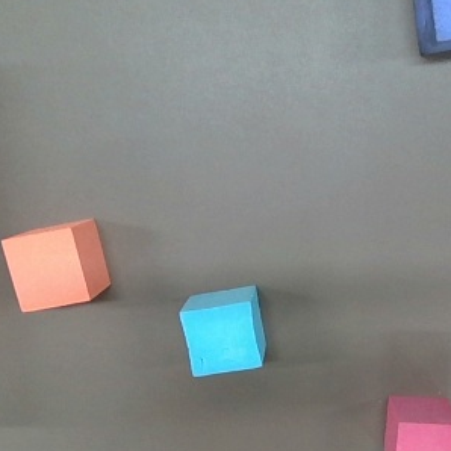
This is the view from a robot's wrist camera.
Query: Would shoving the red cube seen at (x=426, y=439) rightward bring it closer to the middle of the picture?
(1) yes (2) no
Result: (2) no
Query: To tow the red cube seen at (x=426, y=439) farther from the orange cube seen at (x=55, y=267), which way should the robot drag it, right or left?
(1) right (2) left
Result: (1) right
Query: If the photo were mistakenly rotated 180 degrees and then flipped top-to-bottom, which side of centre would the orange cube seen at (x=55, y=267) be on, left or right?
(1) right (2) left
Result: (1) right
